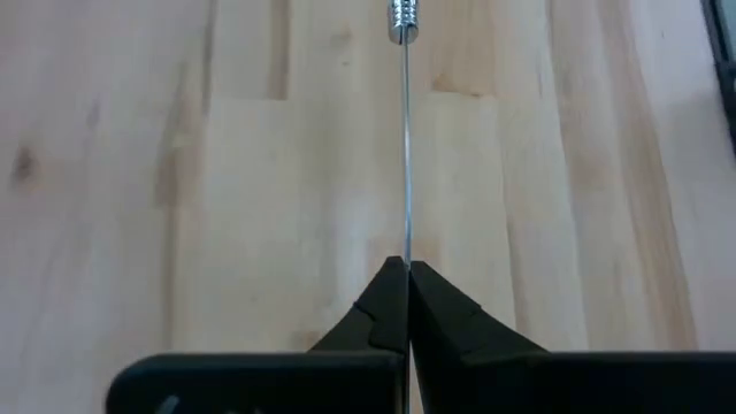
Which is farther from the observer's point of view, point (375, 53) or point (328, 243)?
point (375, 53)

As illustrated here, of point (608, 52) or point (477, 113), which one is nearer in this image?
point (477, 113)

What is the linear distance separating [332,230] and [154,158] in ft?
0.332

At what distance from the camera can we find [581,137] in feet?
0.811

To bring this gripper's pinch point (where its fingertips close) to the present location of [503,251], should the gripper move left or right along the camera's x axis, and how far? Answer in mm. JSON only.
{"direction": "right", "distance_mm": 68}

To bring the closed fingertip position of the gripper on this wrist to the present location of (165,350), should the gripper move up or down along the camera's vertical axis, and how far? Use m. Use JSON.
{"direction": "down", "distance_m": 0.049}

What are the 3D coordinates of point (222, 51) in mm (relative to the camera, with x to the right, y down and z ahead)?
(-86, -92, 213)

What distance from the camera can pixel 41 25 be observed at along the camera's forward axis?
0.197m

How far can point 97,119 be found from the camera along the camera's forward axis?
193 mm

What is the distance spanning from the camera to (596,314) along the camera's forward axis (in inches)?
8.83

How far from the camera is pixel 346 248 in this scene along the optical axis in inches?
8.04

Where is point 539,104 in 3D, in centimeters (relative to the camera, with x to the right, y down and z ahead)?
(11.2, -7.1, 24.6)

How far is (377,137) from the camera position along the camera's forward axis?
0.220 m

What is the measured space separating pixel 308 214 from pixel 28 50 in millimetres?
170

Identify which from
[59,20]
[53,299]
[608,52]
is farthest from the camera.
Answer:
[608,52]

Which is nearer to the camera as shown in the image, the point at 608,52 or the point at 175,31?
the point at 175,31

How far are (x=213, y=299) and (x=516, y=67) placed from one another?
0.235 metres

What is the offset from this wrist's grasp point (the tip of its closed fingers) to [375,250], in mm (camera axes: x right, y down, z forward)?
(-8, 3, 98)

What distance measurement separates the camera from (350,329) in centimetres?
6.6

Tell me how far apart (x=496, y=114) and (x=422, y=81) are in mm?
52

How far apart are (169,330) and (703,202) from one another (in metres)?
0.344

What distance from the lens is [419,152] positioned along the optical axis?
0.223 meters

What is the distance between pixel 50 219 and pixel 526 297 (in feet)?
0.838

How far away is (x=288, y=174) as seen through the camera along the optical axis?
206 mm

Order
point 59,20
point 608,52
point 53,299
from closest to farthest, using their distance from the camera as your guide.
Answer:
point 53,299 → point 59,20 → point 608,52

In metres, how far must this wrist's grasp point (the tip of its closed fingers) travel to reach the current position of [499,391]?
0.065

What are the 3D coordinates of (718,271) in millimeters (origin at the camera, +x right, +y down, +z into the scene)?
(233, 41, 247)
